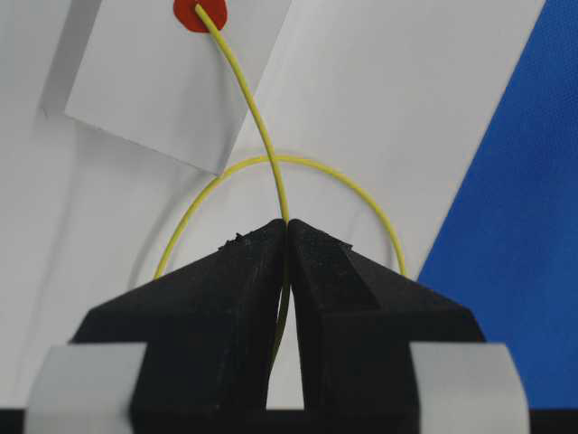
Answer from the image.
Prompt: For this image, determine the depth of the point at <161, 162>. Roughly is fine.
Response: Looks like 0.21m.

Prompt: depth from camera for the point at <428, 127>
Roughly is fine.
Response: That's 0.21m.

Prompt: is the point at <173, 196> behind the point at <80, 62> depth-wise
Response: Yes.

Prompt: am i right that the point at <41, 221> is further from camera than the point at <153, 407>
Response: Yes.

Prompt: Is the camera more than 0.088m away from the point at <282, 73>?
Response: Yes.

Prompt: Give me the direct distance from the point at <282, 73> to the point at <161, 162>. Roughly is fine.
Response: Straight line: 0.05m.

